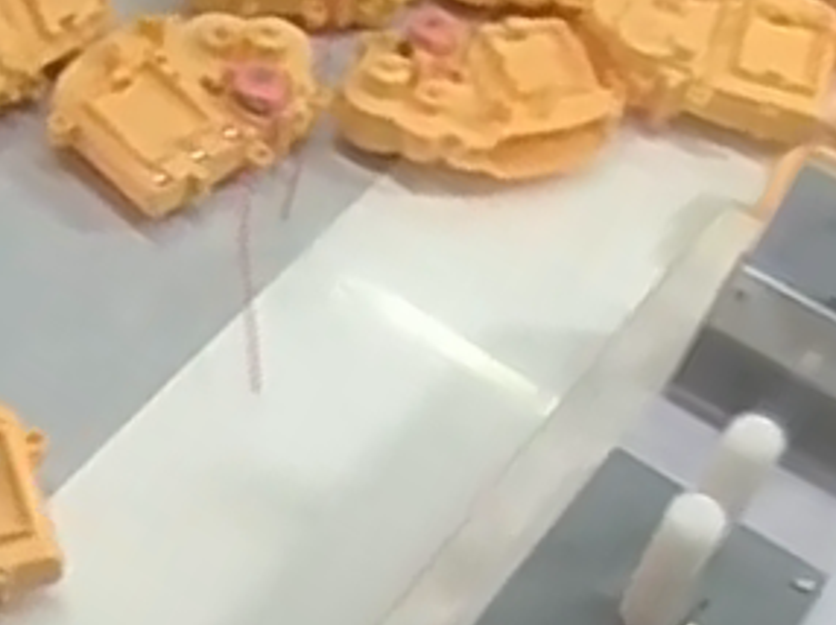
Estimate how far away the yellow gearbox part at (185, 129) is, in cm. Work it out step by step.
Endpoints: (48, 115), (318, 115)
Real size ≈ 10.1 cm
Apparent size = 318 − 48 = 270 px
Focal length ≈ 1630 px
Distance from the camera = focal length × real size / apparent size = 1630 × 10.1 / 270 = 61.0 cm
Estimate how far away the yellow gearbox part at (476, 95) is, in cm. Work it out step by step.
Endpoints: (336, 89), (622, 113)
Real size ≈ 10.9 cm
Apparent size = √((622 − 336)² + (113 − 89)²) = 287 px
Distance from the camera = focal length × real size / apparent size = 1630 × 10.9 / 287 = 61.9 cm
